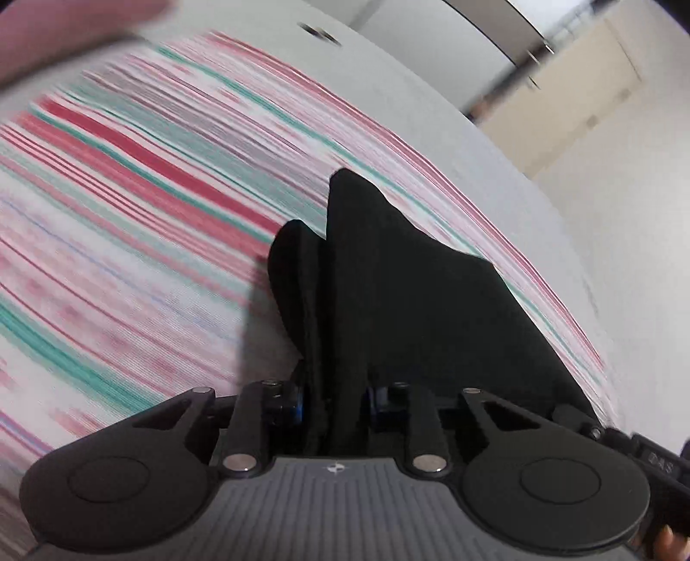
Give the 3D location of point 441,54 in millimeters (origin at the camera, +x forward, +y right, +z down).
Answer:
(1306, 588, -1350)

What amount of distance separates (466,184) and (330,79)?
0.972ft

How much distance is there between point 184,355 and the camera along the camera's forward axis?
0.458ft

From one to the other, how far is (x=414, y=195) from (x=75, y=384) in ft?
1.188

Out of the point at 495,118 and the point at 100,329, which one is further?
the point at 495,118

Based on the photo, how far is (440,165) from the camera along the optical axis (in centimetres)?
47.6

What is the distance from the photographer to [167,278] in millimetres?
151

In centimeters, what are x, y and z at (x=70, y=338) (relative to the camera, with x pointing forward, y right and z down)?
(10.8, -12.1, 1.8)

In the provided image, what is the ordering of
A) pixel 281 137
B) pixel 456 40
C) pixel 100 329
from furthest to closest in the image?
pixel 456 40 > pixel 281 137 > pixel 100 329

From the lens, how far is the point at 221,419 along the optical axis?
8.9cm

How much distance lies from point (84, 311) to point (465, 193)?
53.0 centimetres

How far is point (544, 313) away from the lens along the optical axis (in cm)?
47.7

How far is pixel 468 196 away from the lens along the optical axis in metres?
0.481

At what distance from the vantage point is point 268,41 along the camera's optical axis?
1.224 feet

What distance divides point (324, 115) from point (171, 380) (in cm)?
32.7

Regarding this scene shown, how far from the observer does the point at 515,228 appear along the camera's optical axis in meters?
0.592

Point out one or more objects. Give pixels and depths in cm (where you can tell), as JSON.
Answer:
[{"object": "pants", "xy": [388, 293]}, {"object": "striped cover", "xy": [129, 215], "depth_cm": 15.0}]

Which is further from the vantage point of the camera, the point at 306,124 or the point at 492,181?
the point at 492,181
